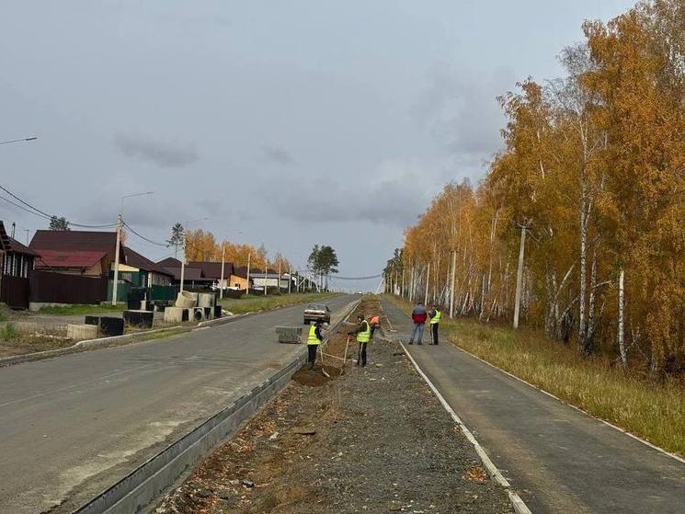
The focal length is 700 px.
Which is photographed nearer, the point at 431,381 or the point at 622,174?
the point at 431,381

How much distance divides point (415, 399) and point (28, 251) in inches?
1496

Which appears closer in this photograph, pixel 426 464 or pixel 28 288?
pixel 426 464

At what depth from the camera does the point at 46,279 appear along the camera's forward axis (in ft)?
135

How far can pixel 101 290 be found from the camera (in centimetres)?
4733

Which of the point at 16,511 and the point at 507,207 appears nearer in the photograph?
the point at 16,511

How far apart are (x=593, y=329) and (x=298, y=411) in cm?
1730

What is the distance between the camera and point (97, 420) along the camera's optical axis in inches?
400

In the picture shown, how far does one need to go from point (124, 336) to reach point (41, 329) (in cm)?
288

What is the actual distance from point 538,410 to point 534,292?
1203 inches

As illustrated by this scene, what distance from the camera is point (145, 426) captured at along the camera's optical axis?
10.0 meters

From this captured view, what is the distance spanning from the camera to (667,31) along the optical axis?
24429 millimetres

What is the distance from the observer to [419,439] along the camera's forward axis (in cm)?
995

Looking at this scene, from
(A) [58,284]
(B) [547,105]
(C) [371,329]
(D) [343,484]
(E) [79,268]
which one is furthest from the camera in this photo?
(E) [79,268]

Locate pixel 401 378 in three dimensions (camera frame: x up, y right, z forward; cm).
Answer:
(-321, 156, 1844)

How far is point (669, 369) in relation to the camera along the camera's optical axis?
23445mm

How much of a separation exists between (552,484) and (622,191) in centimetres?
1892

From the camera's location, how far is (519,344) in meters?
28.8

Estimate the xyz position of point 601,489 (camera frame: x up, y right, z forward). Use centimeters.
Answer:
(-243, 271, 729)

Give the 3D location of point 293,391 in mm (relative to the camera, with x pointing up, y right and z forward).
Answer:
(-3316, -1203, 17234)

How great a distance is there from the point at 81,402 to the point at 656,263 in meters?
17.4

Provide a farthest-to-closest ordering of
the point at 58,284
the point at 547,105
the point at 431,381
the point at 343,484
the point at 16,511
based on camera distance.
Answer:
1. the point at 58,284
2. the point at 547,105
3. the point at 431,381
4. the point at 343,484
5. the point at 16,511

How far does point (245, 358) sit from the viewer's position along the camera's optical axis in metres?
21.4
